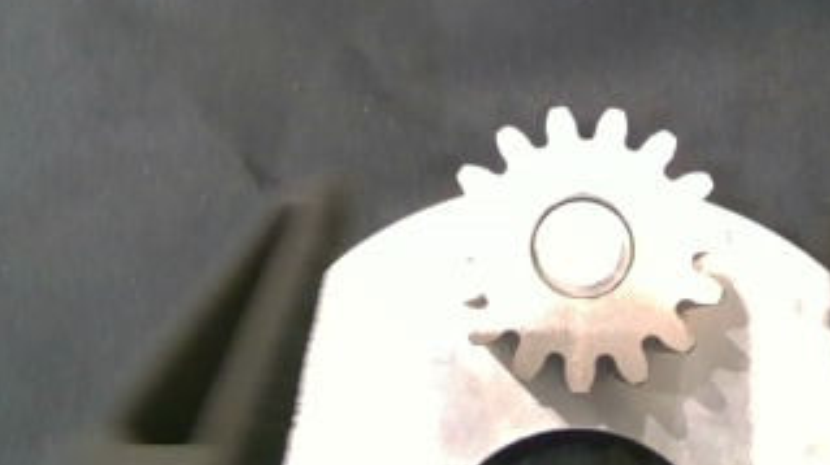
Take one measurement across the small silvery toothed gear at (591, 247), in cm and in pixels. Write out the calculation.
Physical span ≈ 3.7 cm
Endpoints: (473, 257), (701, 238)
Span in pixels = √((701 - 473)² + (257 - 238)²) = 229 px
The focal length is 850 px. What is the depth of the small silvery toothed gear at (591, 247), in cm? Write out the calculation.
Depth = focal length × physical span / span in pixels = 850 × 3.7 / 229 = 13.7 cm
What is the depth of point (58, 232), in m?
0.16
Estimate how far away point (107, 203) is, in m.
0.16
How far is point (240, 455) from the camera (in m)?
0.08
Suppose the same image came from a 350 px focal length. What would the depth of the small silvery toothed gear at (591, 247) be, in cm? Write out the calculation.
Depth = focal length × physical span / span in pixels = 350 × 3.7 / 229 = 5.7 cm
